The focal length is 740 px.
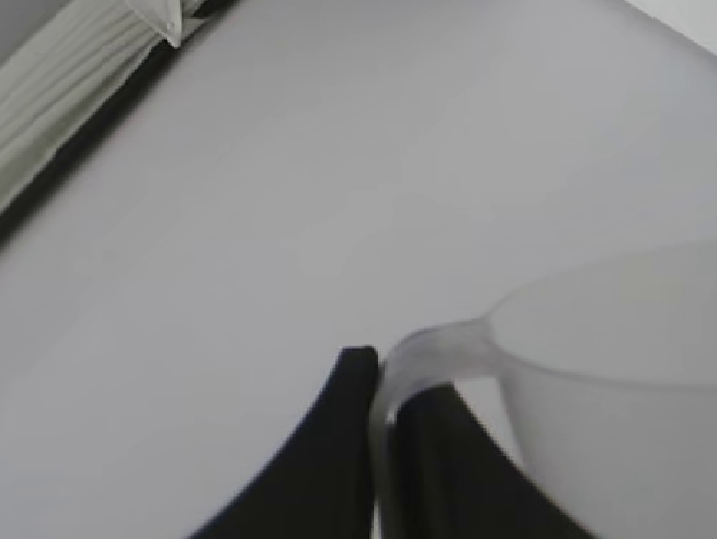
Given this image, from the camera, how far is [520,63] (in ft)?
2.199

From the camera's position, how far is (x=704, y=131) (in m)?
0.507

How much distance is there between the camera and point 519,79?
658 millimetres

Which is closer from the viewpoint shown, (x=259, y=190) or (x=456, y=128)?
(x=456, y=128)

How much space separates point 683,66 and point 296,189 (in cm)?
38.0

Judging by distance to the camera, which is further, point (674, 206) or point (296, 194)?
point (296, 194)

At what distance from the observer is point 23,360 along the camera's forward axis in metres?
0.890

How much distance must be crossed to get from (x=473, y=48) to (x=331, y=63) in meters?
0.210

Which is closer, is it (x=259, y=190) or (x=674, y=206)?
(x=674, y=206)

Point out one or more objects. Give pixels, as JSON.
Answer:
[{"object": "ribbed white strip", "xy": [49, 122]}]

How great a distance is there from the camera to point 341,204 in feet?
2.293

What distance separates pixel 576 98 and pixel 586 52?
0.054m

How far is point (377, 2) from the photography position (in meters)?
0.899

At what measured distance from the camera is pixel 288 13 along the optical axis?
103.2 cm

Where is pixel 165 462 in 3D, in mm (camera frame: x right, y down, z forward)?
(-159, 159, 635)

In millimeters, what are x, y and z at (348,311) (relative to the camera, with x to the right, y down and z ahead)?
(-8, 34, 609)

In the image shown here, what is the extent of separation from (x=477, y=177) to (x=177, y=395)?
1.080 ft

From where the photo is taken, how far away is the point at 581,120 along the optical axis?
23.06 inches
